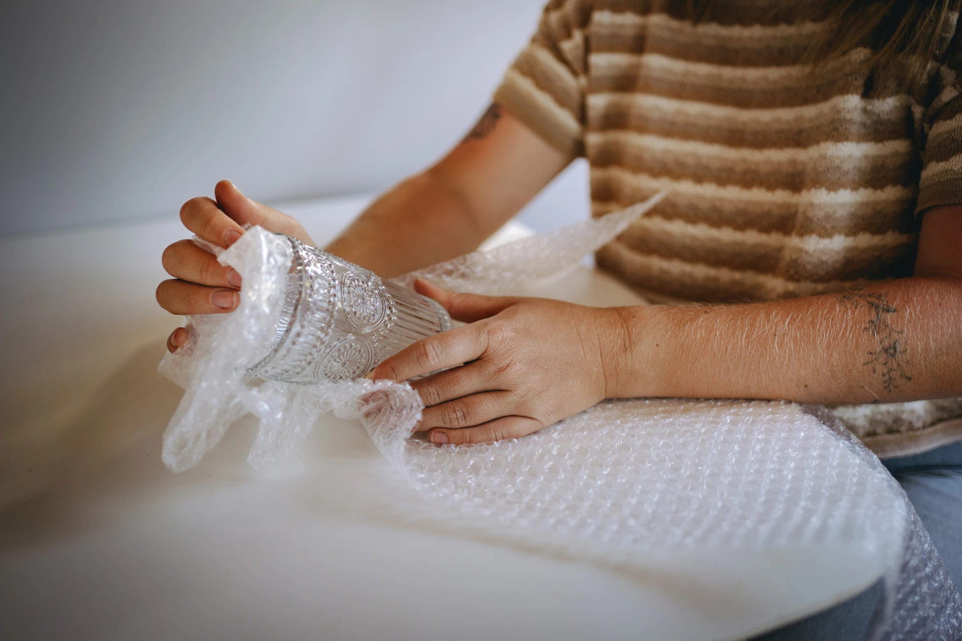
- the clear glass tumbler at pixel column 341, row 321 real width: 80 millimeters
- real length of the clear glass tumbler at pixel column 341, row 321: 130 millimeters
